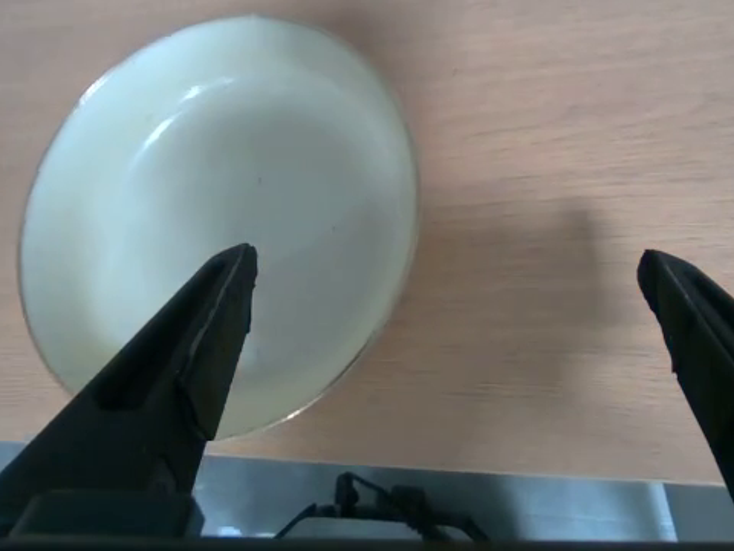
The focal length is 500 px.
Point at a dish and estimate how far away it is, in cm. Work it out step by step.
Position in the image: (217, 199)
Opposite edges: (41, 163), (406, 279)
Apparent size = √((406 - 41)² + (279 - 163)²) = 383 px
Actual size ≈ 13.5 cm
Depth = focal length × actual size / apparent size = 500 × 13.5 / 383 = 17.6 cm
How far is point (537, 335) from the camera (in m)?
0.156
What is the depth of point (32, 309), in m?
0.166
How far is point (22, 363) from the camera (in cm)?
18.9
